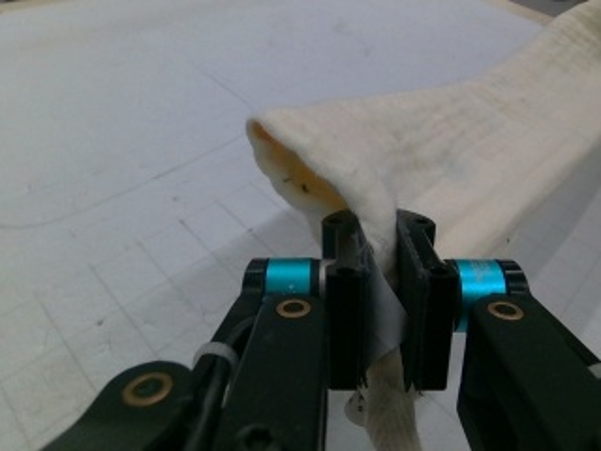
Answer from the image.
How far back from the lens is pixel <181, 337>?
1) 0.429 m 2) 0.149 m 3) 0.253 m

2

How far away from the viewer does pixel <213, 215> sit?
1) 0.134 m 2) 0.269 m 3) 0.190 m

3

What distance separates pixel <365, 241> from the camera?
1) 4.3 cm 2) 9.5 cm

2

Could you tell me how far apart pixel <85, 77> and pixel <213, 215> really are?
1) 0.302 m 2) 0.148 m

2

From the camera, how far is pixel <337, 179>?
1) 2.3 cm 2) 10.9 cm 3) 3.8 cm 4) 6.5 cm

2

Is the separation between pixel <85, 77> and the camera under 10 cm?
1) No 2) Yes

1

